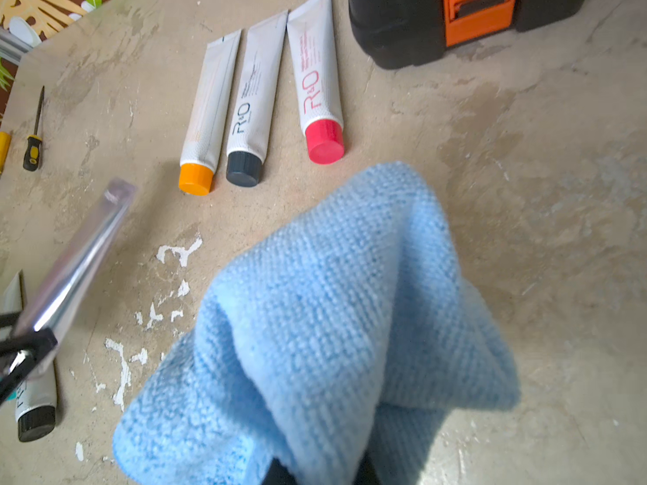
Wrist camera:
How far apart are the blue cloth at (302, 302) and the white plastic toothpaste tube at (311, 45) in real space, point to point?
23.4cm
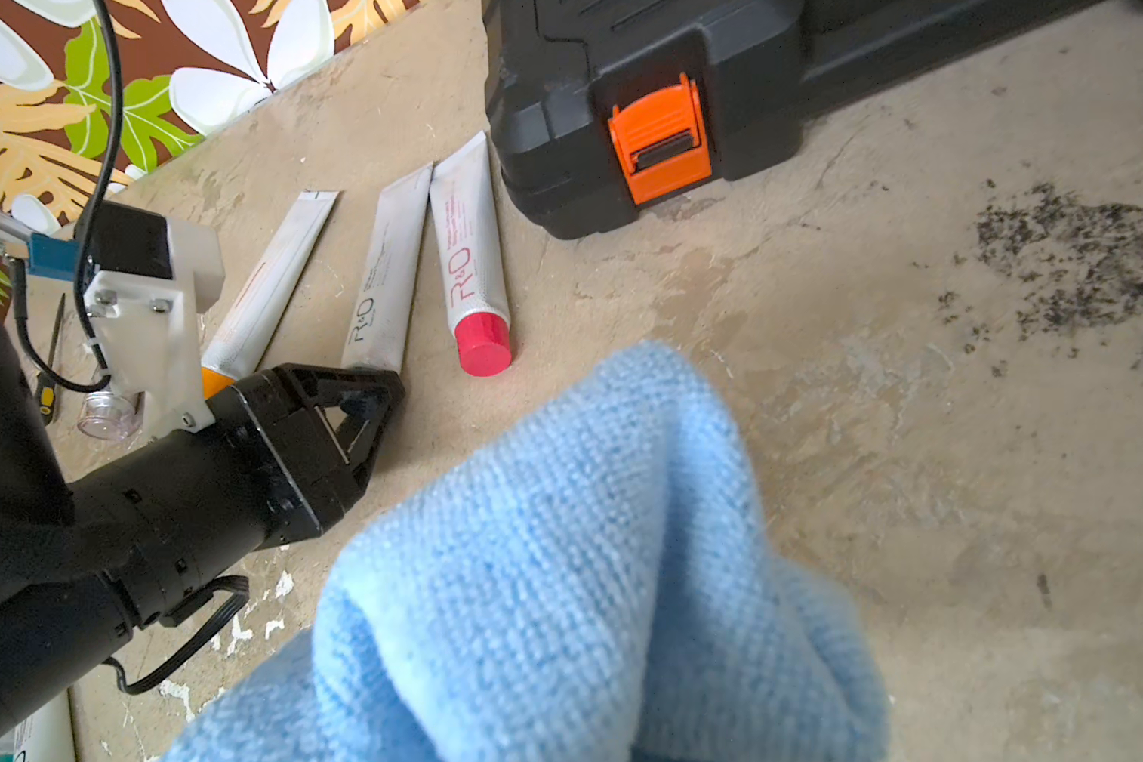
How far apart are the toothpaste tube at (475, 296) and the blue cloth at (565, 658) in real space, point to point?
22.1cm
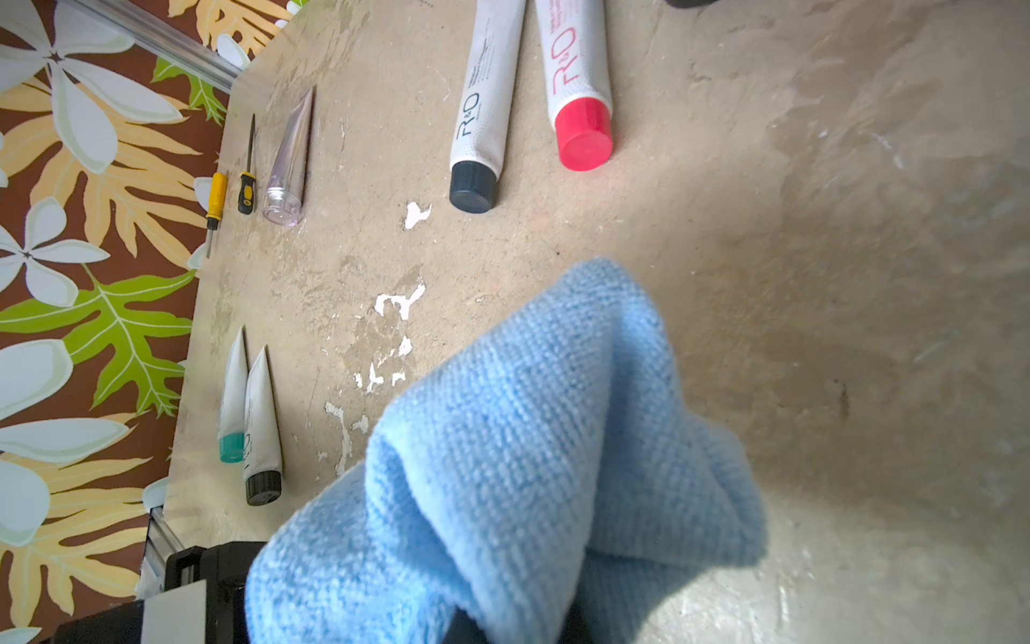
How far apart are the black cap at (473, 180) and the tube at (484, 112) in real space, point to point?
4.0cm
